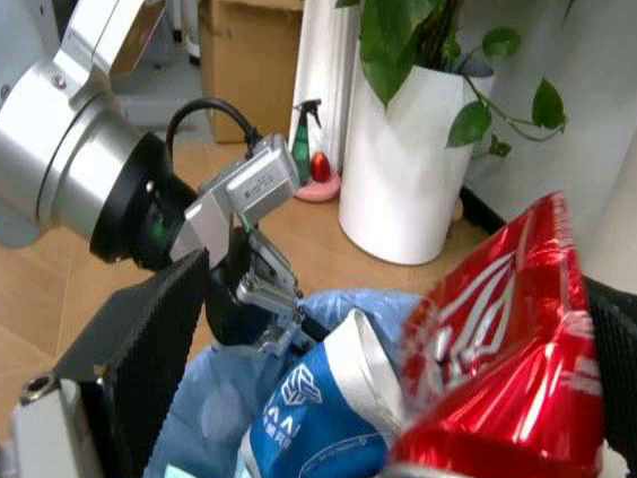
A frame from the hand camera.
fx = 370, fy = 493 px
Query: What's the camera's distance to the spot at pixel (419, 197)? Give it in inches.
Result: Approx. 39.3 inches
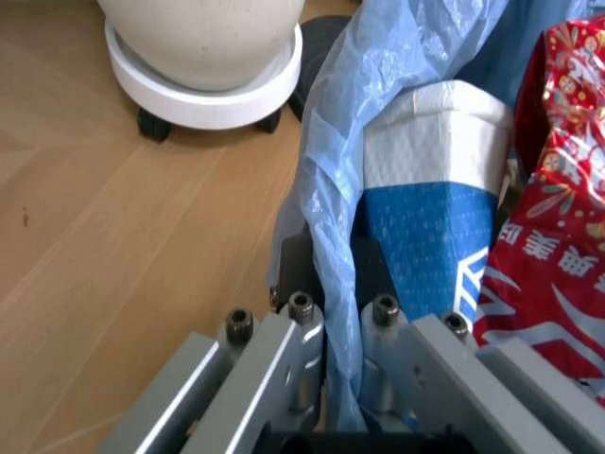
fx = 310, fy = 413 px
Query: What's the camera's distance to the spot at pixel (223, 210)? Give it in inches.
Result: Approx. 23.1 inches
